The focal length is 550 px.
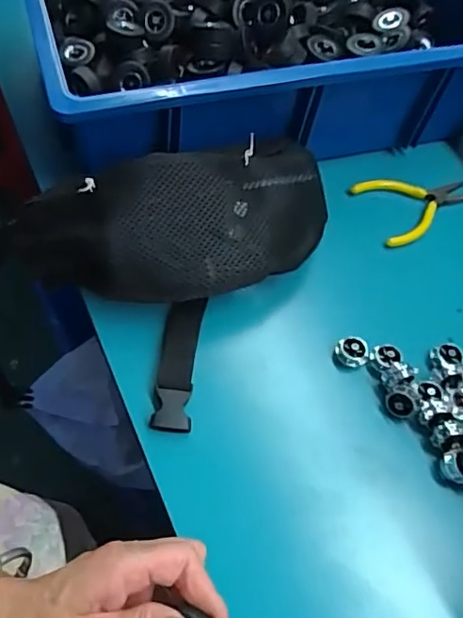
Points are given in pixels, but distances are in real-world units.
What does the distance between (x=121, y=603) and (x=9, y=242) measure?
32.2 centimetres

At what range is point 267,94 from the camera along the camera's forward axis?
1.568ft

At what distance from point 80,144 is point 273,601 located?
1.413ft

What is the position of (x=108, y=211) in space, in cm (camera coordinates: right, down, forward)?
(-9.4, -7.1, 41.1)

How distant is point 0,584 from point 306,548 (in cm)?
20.6

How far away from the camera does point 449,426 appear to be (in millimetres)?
417

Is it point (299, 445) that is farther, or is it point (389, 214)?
point (389, 214)

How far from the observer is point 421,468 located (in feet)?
1.380

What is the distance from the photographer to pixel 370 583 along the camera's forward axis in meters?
0.362

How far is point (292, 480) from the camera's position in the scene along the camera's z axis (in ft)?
1.330

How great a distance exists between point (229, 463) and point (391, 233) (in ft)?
0.882

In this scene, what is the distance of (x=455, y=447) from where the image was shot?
1.360 feet

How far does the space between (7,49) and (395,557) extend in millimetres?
1116

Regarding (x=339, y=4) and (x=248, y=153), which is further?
(x=339, y=4)

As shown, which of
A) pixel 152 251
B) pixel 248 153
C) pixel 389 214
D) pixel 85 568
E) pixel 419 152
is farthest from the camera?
pixel 419 152

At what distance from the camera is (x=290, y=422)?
43.0 centimetres

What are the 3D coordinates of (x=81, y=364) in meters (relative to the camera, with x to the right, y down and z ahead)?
(-0.250, 0.095, 0.875)

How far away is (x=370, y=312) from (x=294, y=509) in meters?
0.191

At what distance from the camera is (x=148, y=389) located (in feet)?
1.387

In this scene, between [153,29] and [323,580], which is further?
[153,29]

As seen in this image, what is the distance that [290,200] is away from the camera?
1.603 ft

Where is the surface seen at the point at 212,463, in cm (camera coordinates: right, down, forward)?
(-1.6, 11.8, 40.4)

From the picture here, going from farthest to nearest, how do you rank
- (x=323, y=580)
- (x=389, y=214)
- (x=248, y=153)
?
(x=389, y=214), (x=248, y=153), (x=323, y=580)
